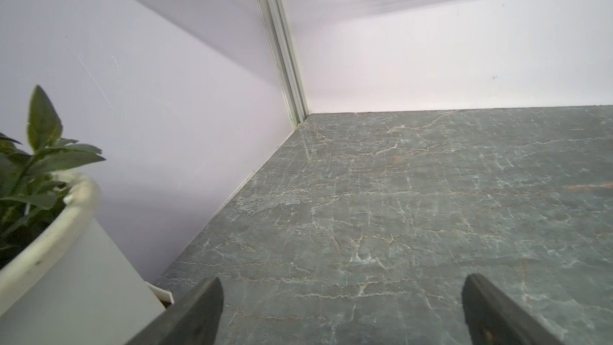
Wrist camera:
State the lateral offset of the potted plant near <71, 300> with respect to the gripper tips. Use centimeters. 8.7 centimeters left
